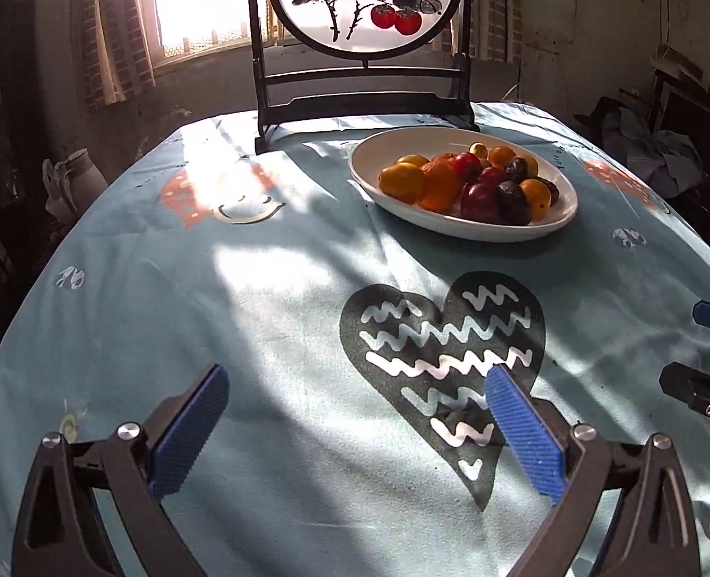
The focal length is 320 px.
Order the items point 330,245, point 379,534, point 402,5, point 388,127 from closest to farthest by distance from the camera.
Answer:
point 379,534
point 330,245
point 402,5
point 388,127

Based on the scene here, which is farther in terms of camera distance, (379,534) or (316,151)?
(316,151)

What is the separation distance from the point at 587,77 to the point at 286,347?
1561 mm

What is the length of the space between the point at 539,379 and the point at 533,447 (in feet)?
0.398

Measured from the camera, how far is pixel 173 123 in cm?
92.8

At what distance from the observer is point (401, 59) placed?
0.883m

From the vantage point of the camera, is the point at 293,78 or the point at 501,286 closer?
the point at 501,286

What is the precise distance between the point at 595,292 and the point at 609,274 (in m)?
0.040

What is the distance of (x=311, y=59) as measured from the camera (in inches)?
34.41

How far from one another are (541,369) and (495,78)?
46.11 inches

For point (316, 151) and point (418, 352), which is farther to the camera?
point (316, 151)

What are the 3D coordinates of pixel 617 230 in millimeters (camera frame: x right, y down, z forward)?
(291, -60, 260)

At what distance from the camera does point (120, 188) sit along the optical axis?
358 mm

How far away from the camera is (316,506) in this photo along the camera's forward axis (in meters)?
0.130

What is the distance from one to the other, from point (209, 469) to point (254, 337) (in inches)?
3.62

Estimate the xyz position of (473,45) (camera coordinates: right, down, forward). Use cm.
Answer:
(36.0, -72.6, 70.2)

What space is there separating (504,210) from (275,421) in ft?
0.794

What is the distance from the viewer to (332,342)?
0.201 metres

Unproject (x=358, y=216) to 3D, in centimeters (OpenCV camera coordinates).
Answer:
(0.3, -6.9, 29.7)

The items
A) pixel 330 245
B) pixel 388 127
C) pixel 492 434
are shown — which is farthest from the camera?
pixel 388 127

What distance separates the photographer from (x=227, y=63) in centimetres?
82.8

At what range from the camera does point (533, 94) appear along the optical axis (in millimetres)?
943

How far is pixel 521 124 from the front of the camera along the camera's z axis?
512 mm
